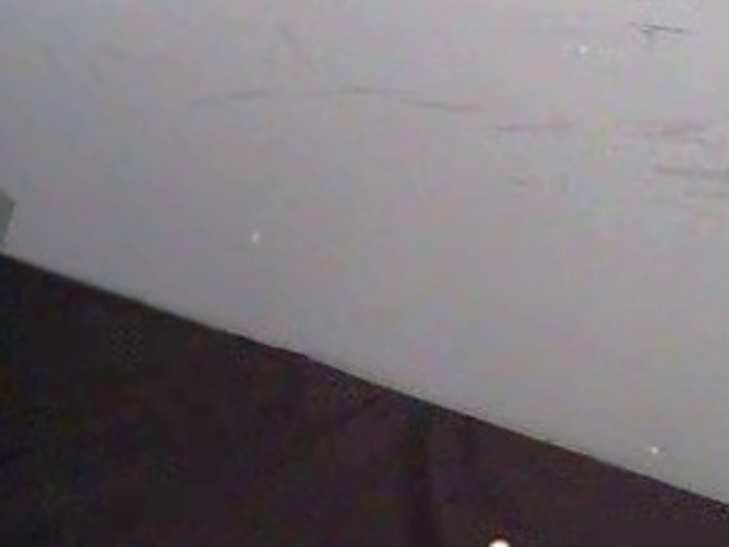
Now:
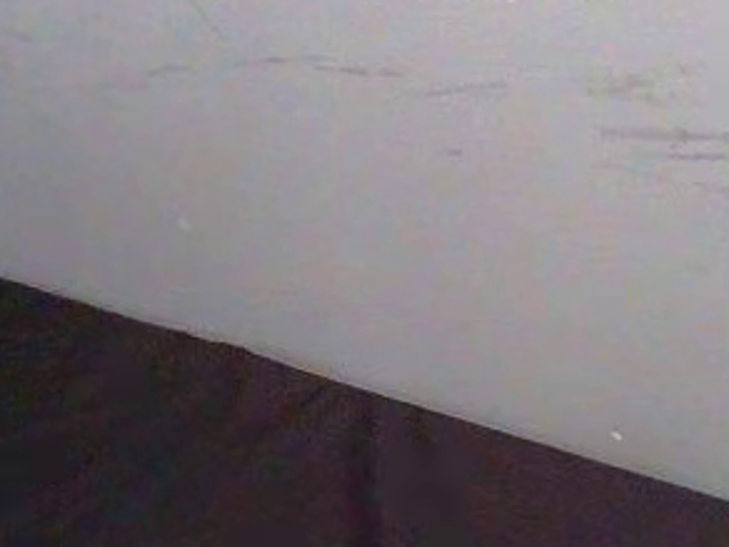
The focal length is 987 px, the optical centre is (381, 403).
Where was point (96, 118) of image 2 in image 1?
[181, 134]
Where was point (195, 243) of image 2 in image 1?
[266, 254]
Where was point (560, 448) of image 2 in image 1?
[600, 459]
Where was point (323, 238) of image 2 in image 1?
[389, 254]
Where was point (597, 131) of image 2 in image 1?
[654, 168]
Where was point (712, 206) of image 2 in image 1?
out of view
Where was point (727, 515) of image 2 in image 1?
out of view
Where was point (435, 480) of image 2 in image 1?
[485, 480]
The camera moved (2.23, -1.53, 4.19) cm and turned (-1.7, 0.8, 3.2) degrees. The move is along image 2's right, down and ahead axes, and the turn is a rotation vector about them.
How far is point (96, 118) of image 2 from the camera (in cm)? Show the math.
Match in image 1: (181, 134)
Lens distortion: small
With the camera's turn undone = (181, 134) rotated by (1.7, -0.8, -3.2) degrees = (149, 114)
Disparity in x = 149 − 96 = 53 px
Pixels from centre = 149 − 381 = -232 px
Depth = (focal length × move right − pixels from centre × move ahead) ÷ disparity = (987 × 2.23 − (-232) × 4.19) ÷ 53 = (2201.01 − (-972.08)) ÷ 53 = 3173.09 ÷ 53 = 59.9 cm
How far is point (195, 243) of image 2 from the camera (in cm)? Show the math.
Match in image 1: (266, 254)
Lens distortion: small
With the camera's turn undone = (266, 254) rotated by (1.7, -0.8, -3.2) degrees = (242, 231)
Disparity in x = 242 − 195 = 47 px
Pixels from centre = 242 − 381 = -139 px
Depth = (focal length × move right − pixels from centre × move ahead) ÷ disparity = (987 × 2.23 − (-139) × 4.19) ÷ 47 = (2201.01 − (-582.41)) ÷ 47 = 2783.42 ÷ 47 = 59.2 cm
